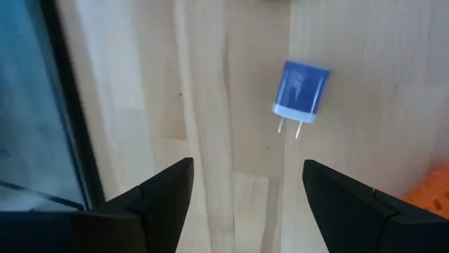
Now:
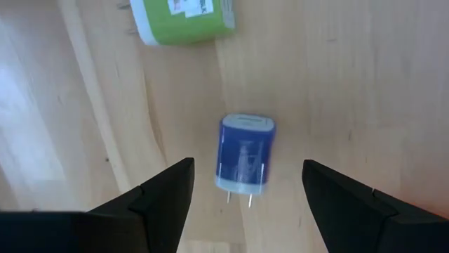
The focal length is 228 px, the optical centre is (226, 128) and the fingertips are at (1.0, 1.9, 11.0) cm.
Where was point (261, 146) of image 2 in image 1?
[316, 81]
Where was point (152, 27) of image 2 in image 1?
out of view
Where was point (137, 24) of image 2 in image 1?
out of view
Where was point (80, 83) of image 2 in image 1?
[172, 29]
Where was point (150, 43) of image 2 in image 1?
out of view
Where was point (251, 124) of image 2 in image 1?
[311, 64]
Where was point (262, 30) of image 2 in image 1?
out of view
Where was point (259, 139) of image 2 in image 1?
[316, 75]
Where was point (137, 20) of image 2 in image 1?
out of view
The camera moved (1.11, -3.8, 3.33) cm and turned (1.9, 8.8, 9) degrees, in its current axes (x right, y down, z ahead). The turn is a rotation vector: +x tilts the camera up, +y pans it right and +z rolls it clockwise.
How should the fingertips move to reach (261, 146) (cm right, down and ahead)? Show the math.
In image 1: (316, 81)
Lens distortion: small
Corrected for the turn = (316, 81) rotated by (-1.9, -8.8, -9) degrees = (270, 81)
Parallax in y = 81 - 146 = -65 px
Pixels from centre = 81 - 128 = -47 px
Depth = (focal length · move down - pixels from centre · move ahead) / parallax = (228 · (-3.8) - (-47) · 3.33) / (-65) = (-866.4 - (-156.51)) / (-65) = -709.89 / (-65) = 10.9 cm
Right of the camera = (x - centre x) · depth / focal length = (261 - 226) · 10.9 / 228 = 1.7 cm
Down from the camera = (y - centre y) · depth / focal length = (146 - 128) · 10.9 / 228 = 0.9 cm
From the fingertips = (right, down, depth) - fingertips = (1.7, 0.9, 10.9) - (1.0, 1.9, 11.0) = (0.7, -1.0, -0.1) cm
If I closed now, would that point be between the fingertips? maybe
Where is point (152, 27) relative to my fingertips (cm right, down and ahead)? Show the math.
In image 1: out of view, so can't triangulate
Depth by eye ≈ 9.6 cm
Right of the camera = (x - centre x) · depth / focal length = (152 - 226) · 9.6 / 228 = -3.1 cm
Down from the camera = (y - centre y) · depth / focal length = (27 - 128) · 9.6 / 228 = -4.3 cm
From the fingertips = (right, down, depth) - fingertips = (-3.1, -4.3, 9.6) - (1.0, 1.9, 11.0) = (-4.1, -6.2, -1.4) cm
If I closed now, would that point be between the fingertips? no
